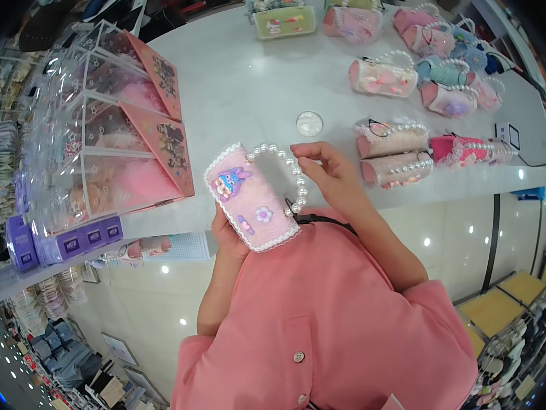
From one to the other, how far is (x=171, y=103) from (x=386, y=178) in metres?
0.526

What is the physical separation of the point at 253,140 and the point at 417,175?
1.242 feet

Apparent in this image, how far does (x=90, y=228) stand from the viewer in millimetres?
412

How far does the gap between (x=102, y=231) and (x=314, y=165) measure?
596 mm

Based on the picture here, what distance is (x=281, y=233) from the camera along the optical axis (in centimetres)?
27.2

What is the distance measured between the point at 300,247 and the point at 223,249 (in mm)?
143

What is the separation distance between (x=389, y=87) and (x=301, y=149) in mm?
307

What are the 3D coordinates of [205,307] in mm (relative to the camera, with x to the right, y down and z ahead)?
(-138, 209, 376)

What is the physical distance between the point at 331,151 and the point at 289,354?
0.259m

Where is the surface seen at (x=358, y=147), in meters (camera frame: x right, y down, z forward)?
(0.200, -0.135, 0.448)

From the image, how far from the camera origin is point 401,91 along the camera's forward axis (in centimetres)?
37.4

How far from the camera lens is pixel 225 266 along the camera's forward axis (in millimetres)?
371

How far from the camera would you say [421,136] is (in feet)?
1.118

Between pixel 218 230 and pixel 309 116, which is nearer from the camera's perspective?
pixel 218 230

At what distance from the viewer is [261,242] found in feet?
0.953

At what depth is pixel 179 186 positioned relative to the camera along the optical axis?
44.0cm

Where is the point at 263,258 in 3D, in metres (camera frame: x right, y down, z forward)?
(-0.016, 0.087, 0.335)

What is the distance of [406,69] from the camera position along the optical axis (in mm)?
320

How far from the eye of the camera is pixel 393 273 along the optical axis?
0.295 meters
